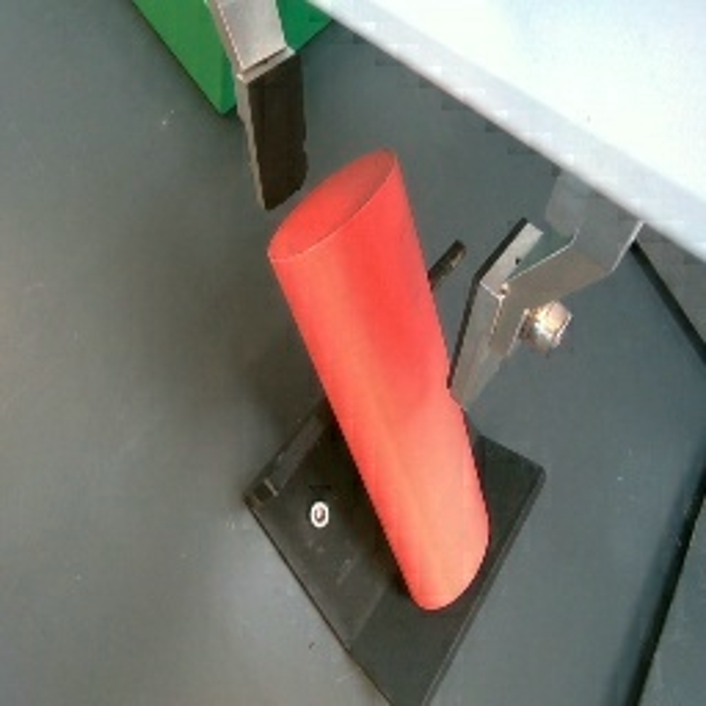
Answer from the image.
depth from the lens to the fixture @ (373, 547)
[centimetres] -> Roughly 22.3 centimetres from the viewpoint.
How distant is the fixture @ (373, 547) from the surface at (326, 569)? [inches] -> That's roughly 1.0 inches.
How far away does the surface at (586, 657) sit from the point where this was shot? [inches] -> I'd say 10.1 inches.
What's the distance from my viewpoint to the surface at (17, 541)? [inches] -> Maybe 7.1 inches.
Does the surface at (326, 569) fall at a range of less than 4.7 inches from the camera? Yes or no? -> no
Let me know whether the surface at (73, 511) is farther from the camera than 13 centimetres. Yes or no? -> yes
